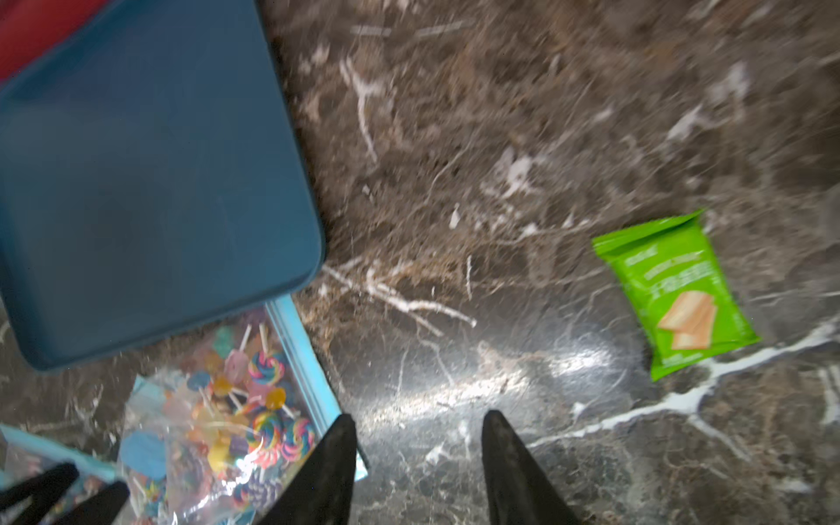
would 0.14 m of forward travel leave the gripper short of the blue tray at pixel (162, 226)
[1] No
[2] Yes
2
Please give the horizontal and the vertical move that line up the jaws with the green snack packet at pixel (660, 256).
[1] 0.127 m right and 0.020 m up
[2] 0.127 m left and 0.020 m down
[3] 0.127 m left and 0.020 m up
[4] 0.127 m right and 0.020 m down
1
Where's the marble relative to you, gripper frame, all three ways?
[1] 0.052 m right, 0.075 m down and 0.138 m forward
[2] 0.052 m right, 0.075 m up and 0.138 m forward
[3] 0.052 m left, 0.075 m up and 0.138 m forward
[4] 0.052 m left, 0.075 m down and 0.138 m forward
2
How far left or right should I steer the arm to line up with the blue tray at pixel (162, 226)?
[1] 0.224 m left
[2] 0.224 m right
1
